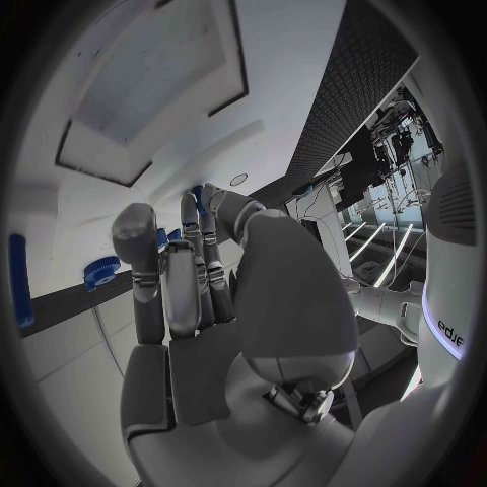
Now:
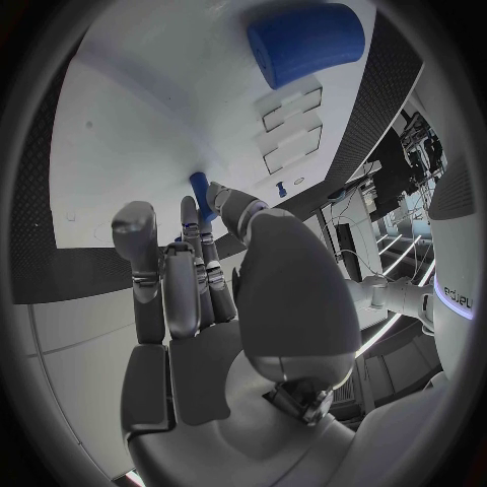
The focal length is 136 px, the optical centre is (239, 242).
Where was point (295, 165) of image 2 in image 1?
[220, 152]
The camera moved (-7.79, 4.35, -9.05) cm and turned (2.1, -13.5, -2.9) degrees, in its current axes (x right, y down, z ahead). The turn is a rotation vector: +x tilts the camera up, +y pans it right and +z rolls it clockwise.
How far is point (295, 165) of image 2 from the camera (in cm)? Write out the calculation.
In image 1: (220, 152)
Lens distortion: too large to triangulate
Estimated depth: about 19.3 cm
